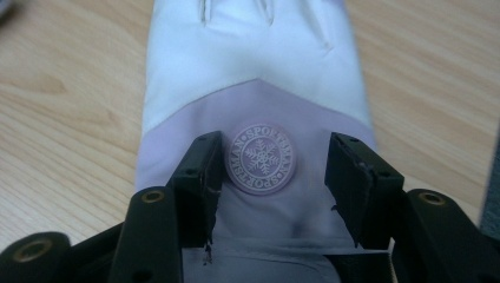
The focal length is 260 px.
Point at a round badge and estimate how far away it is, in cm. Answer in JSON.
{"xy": [261, 152], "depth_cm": 9.4}
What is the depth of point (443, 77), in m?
0.162
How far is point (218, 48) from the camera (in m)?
0.099
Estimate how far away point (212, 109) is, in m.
0.093
